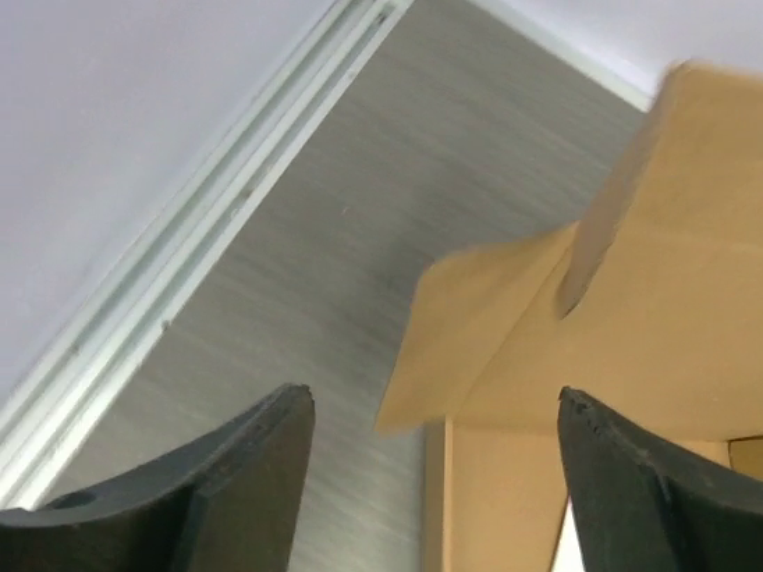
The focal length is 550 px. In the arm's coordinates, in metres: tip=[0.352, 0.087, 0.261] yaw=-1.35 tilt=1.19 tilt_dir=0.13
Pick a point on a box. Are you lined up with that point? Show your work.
Box: at (713, 299)
Spot straight below the gripper: (357, 462)
Offset right in the picture ≈ 0.140 m
Offset up in the picture ≈ 0.060 m
Picture right, in the arm's axes = (cos(yaw), sin(yaw)) = (cos(-1.35), sin(-1.35)) = (0.219, -0.976)
Picture up, in the arm's axes = (-sin(yaw), cos(yaw)) = (0.976, 0.219)
Move = offset right · picture right + offset up · picture up = 0.140 · (0.219, -0.976) + 0.060 · (0.976, 0.219) = (0.089, -0.124) m
Goal = tip + move = (0.352, 0.087) + (0.089, -0.124) = (0.441, -0.037) m
Length of the move = √(0.089² + (-0.124)²) = 0.153 m
Lined up (within 0.02 m)? 0.153 ≥ 0.02, so no
